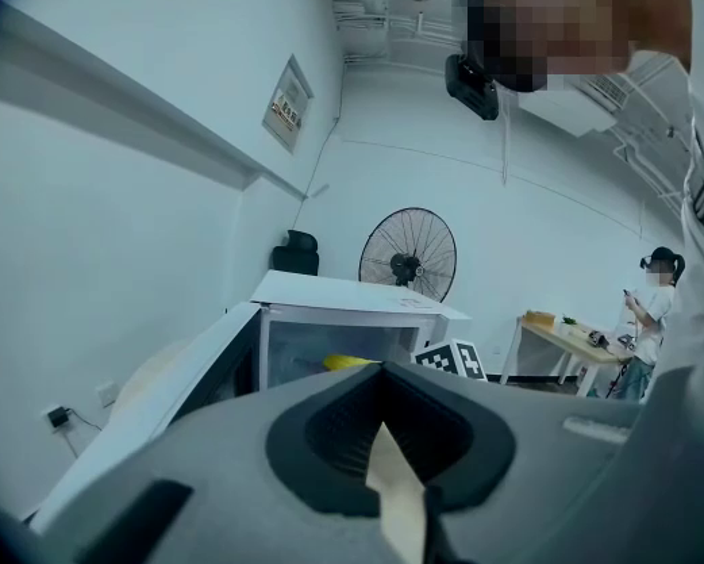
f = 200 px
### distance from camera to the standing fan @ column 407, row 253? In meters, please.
1.25

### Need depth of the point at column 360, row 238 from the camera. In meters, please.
1.80

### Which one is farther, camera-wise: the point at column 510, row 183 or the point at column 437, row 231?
point at column 510, row 183

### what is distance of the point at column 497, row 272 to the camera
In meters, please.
1.66

